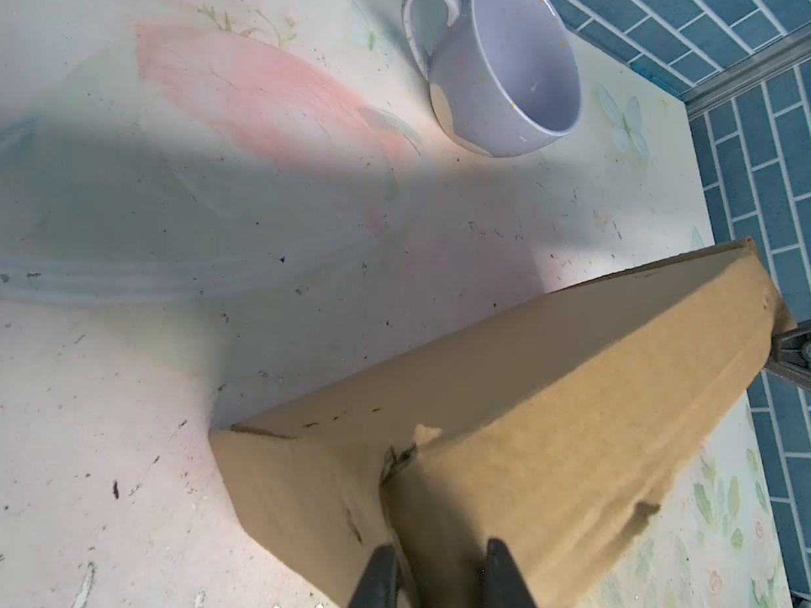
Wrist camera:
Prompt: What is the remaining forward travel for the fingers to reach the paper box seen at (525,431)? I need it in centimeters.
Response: 1.9 cm.

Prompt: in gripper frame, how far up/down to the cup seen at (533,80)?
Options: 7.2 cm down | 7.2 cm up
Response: 7.2 cm up

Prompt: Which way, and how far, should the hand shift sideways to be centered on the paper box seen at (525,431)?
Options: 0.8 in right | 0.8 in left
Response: 0.8 in right

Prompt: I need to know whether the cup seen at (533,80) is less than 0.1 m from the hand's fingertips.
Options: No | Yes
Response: No

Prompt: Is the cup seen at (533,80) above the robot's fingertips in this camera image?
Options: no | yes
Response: yes

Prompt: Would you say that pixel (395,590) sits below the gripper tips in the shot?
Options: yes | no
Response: yes

